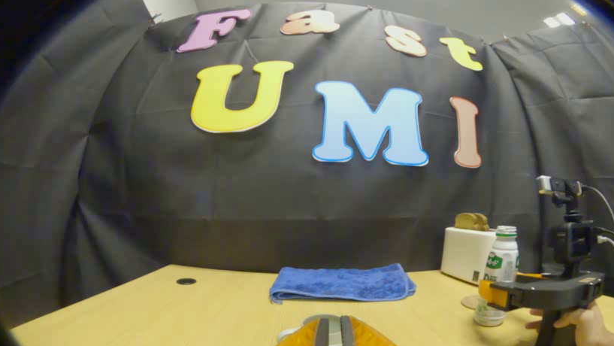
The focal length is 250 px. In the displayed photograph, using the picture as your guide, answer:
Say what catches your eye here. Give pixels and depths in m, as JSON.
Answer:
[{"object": "bench", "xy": [148, 344], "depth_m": 0.224}, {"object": "lid", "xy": [334, 341], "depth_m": 0.079}]

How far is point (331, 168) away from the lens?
75.2 centimetres

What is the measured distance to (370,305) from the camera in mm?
446

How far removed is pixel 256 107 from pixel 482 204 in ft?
3.03

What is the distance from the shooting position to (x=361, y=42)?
0.92m

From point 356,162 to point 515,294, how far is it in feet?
2.03

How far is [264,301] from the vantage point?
1.558 ft

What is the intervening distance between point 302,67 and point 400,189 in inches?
25.15

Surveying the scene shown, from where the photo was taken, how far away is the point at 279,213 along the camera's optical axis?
2.357 ft

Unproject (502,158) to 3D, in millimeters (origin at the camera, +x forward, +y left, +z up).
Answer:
(771, -813, 119)

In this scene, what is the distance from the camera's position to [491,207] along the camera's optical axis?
731 millimetres

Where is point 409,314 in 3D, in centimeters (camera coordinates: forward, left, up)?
(38.2, -21.1, -32.5)

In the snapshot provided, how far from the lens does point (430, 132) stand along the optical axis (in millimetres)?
792

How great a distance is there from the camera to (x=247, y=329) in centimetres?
33.2

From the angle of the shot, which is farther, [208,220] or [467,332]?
[208,220]

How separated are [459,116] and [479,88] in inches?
11.72

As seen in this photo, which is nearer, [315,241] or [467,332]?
[467,332]

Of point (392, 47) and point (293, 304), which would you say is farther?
point (392, 47)
